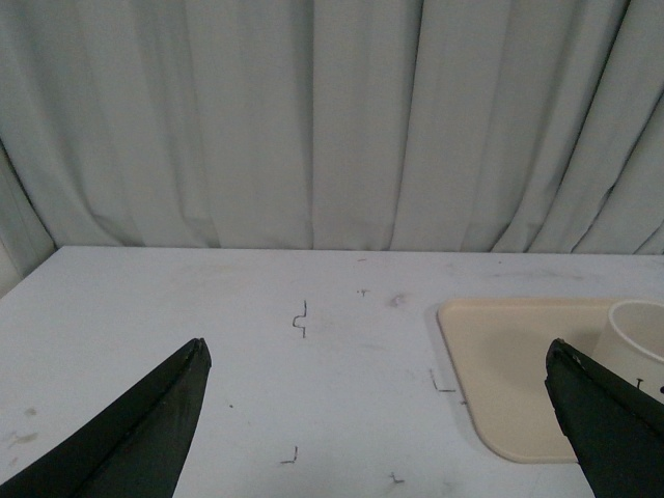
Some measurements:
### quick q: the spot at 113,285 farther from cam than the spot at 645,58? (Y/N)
Y

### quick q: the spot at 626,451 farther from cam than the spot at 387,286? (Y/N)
N

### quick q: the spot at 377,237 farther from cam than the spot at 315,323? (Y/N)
Y

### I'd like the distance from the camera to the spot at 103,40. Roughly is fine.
460 mm

